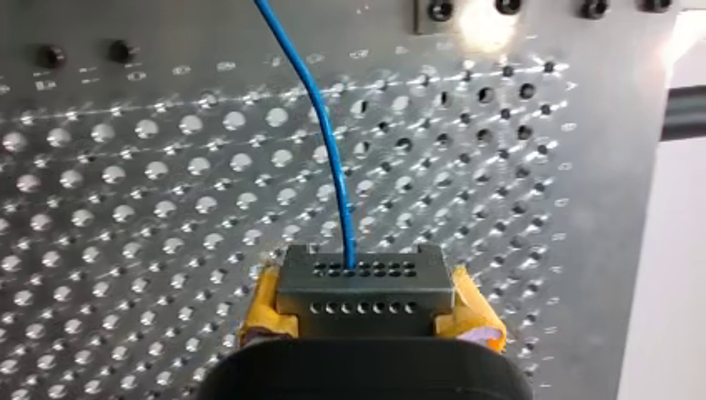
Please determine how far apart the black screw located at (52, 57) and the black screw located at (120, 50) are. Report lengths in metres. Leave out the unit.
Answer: 0.029
